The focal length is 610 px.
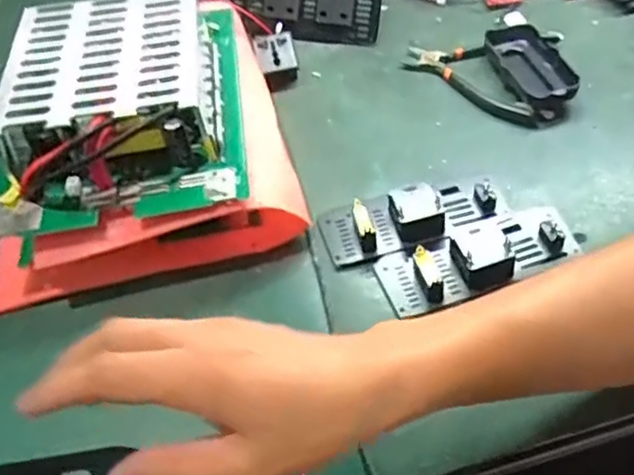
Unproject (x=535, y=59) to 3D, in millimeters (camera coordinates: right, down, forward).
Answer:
(206, -168, 562)

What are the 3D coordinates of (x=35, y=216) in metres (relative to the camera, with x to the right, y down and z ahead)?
(-0.190, -0.014, 0.435)

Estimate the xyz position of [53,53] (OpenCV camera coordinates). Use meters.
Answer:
(-0.195, -0.137, 0.474)

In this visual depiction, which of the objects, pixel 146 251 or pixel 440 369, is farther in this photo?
pixel 146 251

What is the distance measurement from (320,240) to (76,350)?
22.6 cm

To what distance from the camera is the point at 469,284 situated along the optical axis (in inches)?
16.58

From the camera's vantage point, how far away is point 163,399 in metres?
0.25

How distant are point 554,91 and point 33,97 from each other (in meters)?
0.41

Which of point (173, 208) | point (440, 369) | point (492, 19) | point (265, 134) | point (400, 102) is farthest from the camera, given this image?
point (492, 19)

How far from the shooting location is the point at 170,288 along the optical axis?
1.523 ft

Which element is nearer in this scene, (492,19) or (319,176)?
(319,176)

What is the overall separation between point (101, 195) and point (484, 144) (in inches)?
12.08

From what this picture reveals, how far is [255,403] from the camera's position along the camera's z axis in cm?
25.5

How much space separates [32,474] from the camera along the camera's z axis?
32.5cm

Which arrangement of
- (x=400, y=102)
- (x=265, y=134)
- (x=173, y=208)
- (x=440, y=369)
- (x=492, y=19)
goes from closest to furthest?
(x=440, y=369)
(x=173, y=208)
(x=265, y=134)
(x=400, y=102)
(x=492, y=19)

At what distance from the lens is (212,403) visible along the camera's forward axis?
25.3 cm

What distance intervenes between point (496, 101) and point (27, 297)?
1.345ft

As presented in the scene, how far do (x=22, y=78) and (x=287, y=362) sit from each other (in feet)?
1.04

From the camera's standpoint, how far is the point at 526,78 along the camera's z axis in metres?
0.55

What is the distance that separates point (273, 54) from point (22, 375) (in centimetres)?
34.9

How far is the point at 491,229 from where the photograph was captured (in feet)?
1.47

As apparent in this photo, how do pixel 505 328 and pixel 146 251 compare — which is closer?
pixel 505 328

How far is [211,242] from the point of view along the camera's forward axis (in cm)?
48.3
